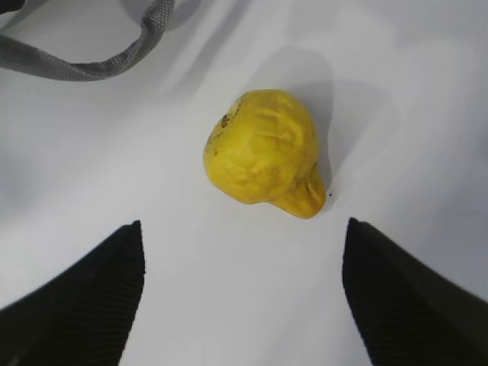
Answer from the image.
* **end effector move to the bag located at (20, 57) (L/R, U/D, F/B):** 114 millimetres left / 45 millimetres up / 108 millimetres forward
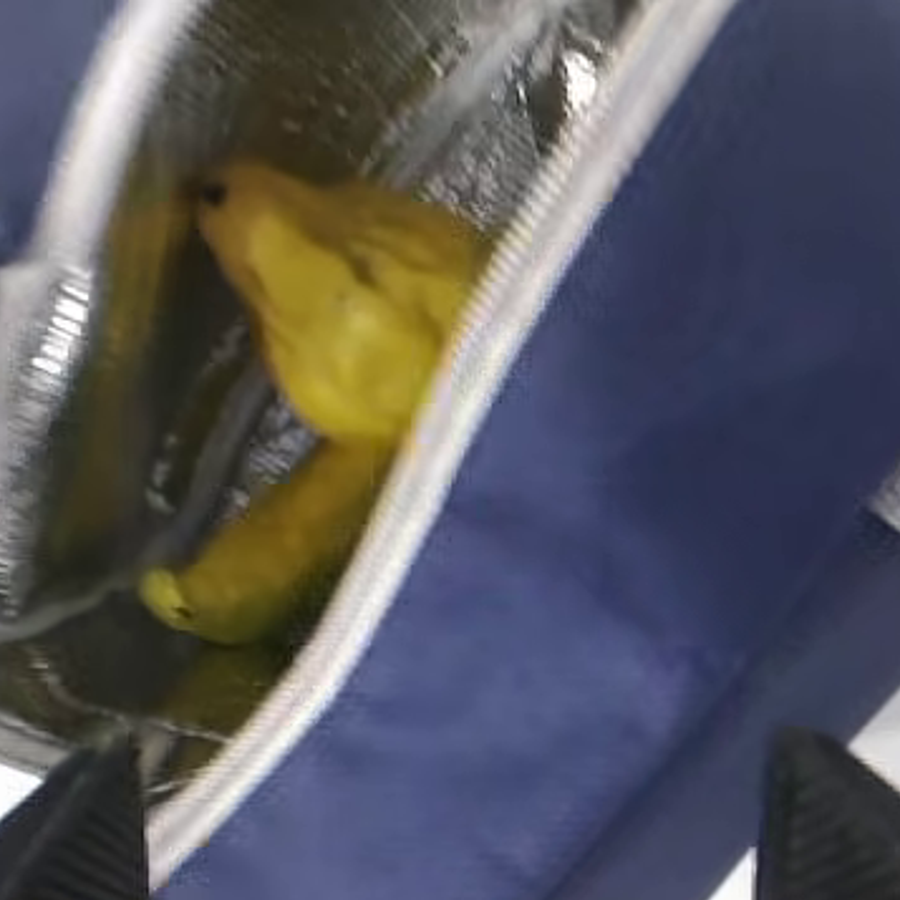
* **end effector move to the bag located at (795, 220) (L/R, U/D, F/B):** 38 millimetres right / 51 millimetres up / 34 millimetres forward
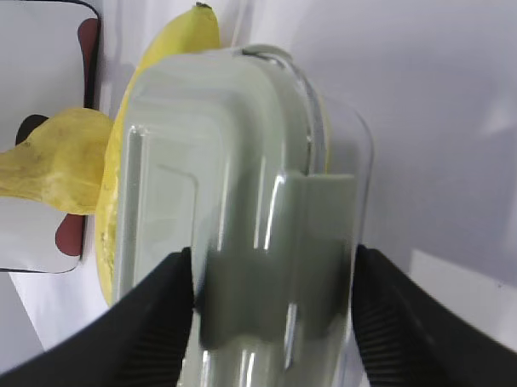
* **end effector move to the banana located at (193, 31) (L/R, U/D, F/B):** 34 millimetres left / 59 millimetres up / 111 millimetres forward
